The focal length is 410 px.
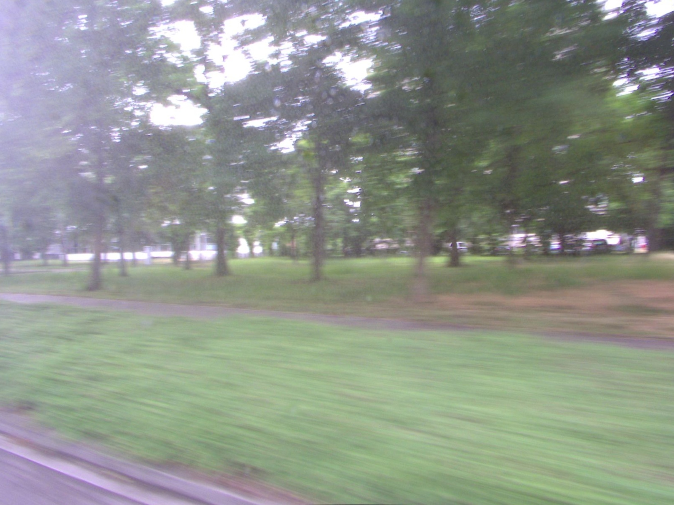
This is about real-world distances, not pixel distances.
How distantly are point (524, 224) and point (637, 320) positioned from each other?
18.7m

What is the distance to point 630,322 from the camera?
6.56 meters

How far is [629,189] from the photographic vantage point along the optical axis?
986 inches

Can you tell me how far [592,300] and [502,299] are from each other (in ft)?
5.52

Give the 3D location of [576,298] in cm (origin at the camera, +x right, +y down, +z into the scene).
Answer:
(500, 93, 842)

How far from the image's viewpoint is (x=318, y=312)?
8758mm

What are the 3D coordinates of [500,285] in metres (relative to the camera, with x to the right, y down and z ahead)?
(4.31, 0.85, 10.67)

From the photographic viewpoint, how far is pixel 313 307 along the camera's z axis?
9.22 metres

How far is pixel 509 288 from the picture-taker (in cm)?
979

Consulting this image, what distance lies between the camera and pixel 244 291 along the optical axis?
38.8 ft

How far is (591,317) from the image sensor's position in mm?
7094

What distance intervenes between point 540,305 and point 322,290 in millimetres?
6059

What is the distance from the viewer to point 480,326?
22.8 feet

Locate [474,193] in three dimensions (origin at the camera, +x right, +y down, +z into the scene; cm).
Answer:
(483, -200, 1435)

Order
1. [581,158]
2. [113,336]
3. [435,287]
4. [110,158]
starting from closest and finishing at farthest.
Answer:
[113,336] → [435,287] → [581,158] → [110,158]

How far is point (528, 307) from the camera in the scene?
26.2 ft

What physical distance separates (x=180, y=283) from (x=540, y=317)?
13495mm

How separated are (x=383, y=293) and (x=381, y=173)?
176 inches

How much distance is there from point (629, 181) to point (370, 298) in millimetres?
23396

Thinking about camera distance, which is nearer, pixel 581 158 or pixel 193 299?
pixel 193 299

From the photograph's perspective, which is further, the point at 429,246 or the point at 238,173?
the point at 429,246

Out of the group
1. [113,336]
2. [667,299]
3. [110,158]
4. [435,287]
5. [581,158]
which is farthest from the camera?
[110,158]

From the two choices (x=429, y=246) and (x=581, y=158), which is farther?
(x=581, y=158)
